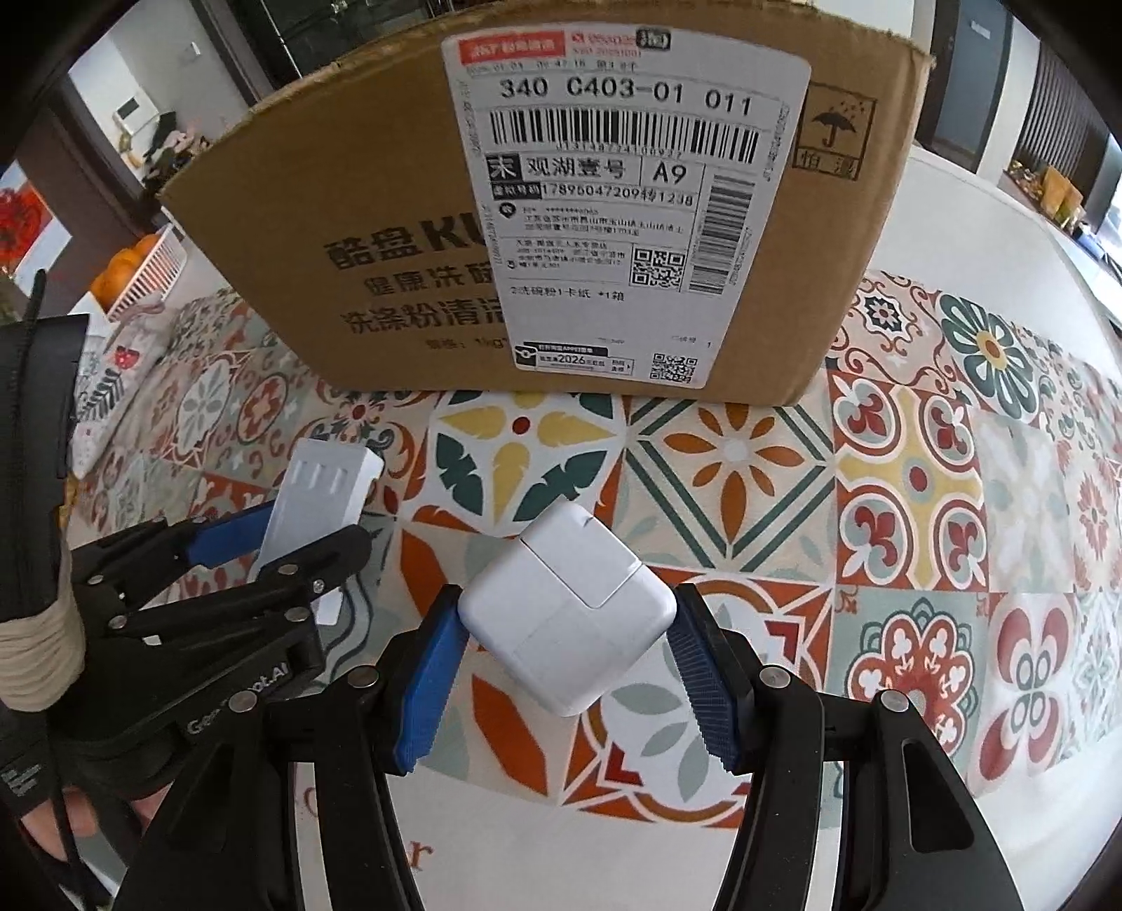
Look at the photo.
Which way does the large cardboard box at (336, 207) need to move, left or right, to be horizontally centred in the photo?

Right

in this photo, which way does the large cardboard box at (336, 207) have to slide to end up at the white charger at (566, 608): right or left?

Right

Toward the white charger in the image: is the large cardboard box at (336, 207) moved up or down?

Down

